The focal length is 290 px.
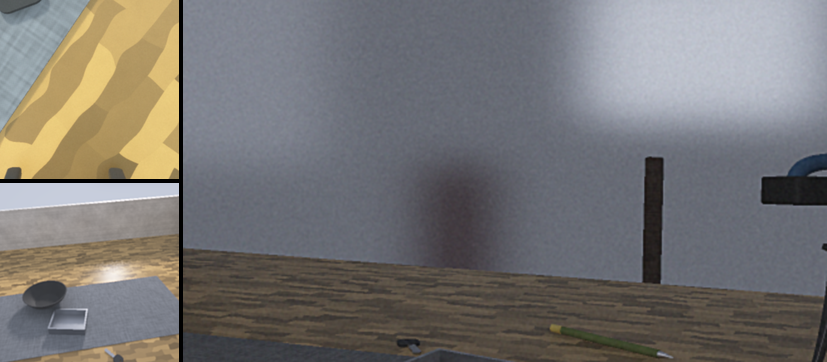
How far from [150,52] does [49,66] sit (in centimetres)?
5.1

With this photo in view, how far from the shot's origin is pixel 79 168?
147 millimetres

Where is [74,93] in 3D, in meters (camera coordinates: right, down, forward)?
(-0.008, 0.002, 0.148)

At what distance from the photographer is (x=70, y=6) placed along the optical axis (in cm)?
14.8

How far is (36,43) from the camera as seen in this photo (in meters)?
0.147

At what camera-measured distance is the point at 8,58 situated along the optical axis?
0.146 m

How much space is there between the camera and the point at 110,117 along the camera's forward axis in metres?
0.148

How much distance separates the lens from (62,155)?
147mm

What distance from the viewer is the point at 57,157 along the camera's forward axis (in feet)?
0.481

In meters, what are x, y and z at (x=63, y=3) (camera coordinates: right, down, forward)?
(-0.013, -0.044, 0.148)

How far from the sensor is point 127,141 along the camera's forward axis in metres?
0.147

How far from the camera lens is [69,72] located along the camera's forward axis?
0.486 ft

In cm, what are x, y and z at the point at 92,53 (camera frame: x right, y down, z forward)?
(0.1, -1.8, 14.9)

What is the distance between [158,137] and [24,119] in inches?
2.70
